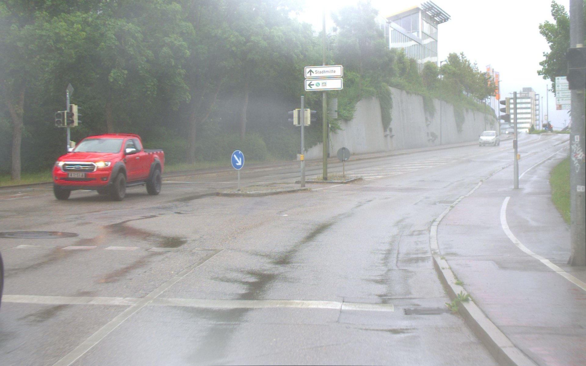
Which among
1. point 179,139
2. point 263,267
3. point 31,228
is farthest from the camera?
point 179,139

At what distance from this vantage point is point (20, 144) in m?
50.6

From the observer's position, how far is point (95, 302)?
10986mm

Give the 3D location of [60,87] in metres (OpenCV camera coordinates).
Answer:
(-10.35, -4.12, 47.02)

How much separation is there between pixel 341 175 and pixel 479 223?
841 inches

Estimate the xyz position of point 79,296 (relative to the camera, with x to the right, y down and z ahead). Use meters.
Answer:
(-2.34, 1.29, 11.58)

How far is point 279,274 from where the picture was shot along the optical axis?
45.8ft

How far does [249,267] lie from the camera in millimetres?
14723

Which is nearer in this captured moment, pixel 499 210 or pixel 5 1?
pixel 499 210

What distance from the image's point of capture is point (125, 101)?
50.0 meters

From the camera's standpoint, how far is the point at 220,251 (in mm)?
17230

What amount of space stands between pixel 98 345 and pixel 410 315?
11.2 feet

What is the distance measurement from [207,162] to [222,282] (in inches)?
1818

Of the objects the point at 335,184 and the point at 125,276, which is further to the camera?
the point at 335,184

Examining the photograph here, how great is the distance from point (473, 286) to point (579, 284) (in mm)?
1280

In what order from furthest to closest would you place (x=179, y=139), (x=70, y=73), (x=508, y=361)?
(x=179, y=139) → (x=70, y=73) → (x=508, y=361)

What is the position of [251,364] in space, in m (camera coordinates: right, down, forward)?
(-0.30, 1.39, 7.86)

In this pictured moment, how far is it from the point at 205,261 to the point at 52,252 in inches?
109

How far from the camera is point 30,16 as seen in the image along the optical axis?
4205cm

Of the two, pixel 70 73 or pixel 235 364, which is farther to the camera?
pixel 70 73

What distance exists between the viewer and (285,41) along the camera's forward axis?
49.9 meters

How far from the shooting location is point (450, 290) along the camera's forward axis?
12.2 meters

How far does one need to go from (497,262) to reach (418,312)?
13.1ft
